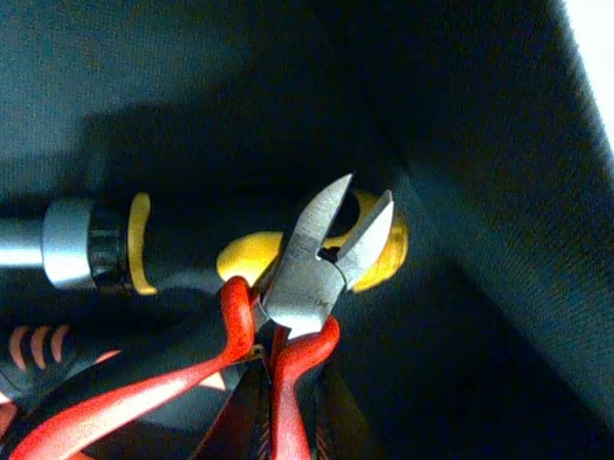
Input: what is distance of the surface at <435, 234> to the camera
A rough figure will do.
Output: approximately 14 centimeters
Input: i need the depth for the surface at <435, 274>
A rough figure will do.
Output: approximately 14 centimeters
Input: Please tell me the depth of the surface at <465, 115> as seen from the camera. A rough figure will do.
Output: approximately 8 centimeters
Input: What is the direct line distance between the surface at <465, 115> and the surface at <51, 52>? A rough figure will do.
Output: approximately 9 centimeters
Input: How far away does the surface at <51, 52> sit from the point where this was shot? A rough figure will do.
Output: approximately 10 centimeters
Input: Is the surface at <211, 286> or the surface at <358, 323> the nearer one?
Output: the surface at <211, 286>
